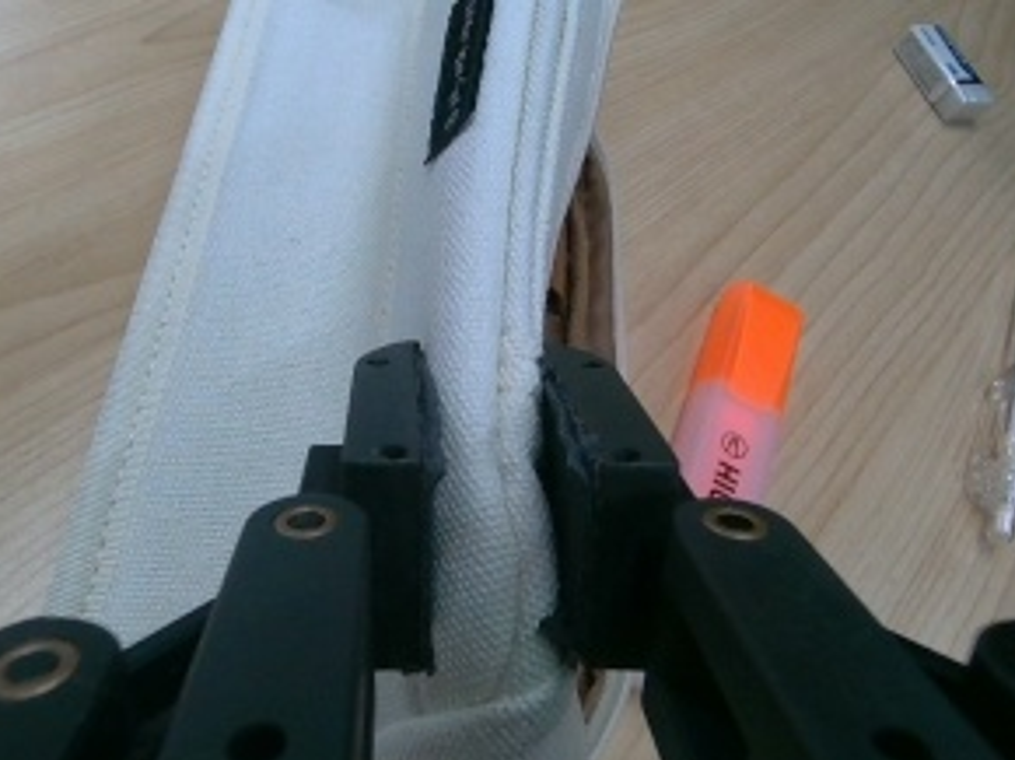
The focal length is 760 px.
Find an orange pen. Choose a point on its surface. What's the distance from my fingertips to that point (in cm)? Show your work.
Where the fingertips would meet: at (498, 434), depth ≈ 11.2 cm
Orange pen: at (726, 436), depth ≈ 19.2 cm
Ahead = object depth - fingertip depth = 19.2 - 11.2 = 8.0 cm
Right of the fingertips ≈ 6.5 cm
Down from the fingertips ≈ 0.2 cm
Straight-line distance = √(ahead² + right² + down²) = √(8.0² + 6.5² + 0.2²) = 10.3 cm
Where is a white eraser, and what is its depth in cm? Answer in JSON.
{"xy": [943, 75], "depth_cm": 29.7}
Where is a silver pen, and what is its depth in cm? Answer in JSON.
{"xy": [1006, 457], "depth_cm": 21.6}
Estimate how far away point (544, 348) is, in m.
0.112
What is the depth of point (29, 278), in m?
0.179
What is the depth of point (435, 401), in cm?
10.5
